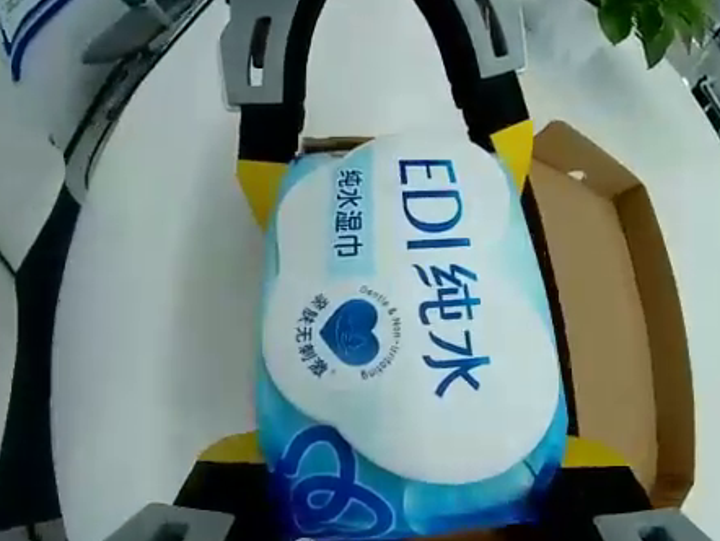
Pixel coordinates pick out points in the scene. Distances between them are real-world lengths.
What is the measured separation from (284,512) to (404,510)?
0.101 feet

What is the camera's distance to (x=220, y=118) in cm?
33.5

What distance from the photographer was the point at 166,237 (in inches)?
11.17

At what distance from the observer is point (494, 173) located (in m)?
0.102

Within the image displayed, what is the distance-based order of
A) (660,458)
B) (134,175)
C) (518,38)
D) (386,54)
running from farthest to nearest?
(386,54)
(134,175)
(660,458)
(518,38)

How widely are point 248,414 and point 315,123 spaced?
28.1 cm

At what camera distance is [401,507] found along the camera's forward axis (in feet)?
0.210

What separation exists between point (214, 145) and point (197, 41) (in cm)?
24.9

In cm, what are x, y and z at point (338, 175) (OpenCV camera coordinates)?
(-0.7, -3.0, 10.4)

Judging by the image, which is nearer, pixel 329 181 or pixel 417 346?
pixel 417 346

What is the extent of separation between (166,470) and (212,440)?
0.182ft

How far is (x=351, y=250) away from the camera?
90 millimetres

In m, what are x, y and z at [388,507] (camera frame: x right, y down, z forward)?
(0.005, 0.053, 0.064)

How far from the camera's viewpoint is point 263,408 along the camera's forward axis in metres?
0.078

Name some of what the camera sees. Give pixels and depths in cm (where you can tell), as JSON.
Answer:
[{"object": "black cable", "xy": [36, 359]}, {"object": "box", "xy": [621, 310], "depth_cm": 21.2}]

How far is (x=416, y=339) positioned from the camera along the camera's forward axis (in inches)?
2.99

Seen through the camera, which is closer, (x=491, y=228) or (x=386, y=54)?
(x=491, y=228)

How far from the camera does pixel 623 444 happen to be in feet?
0.552
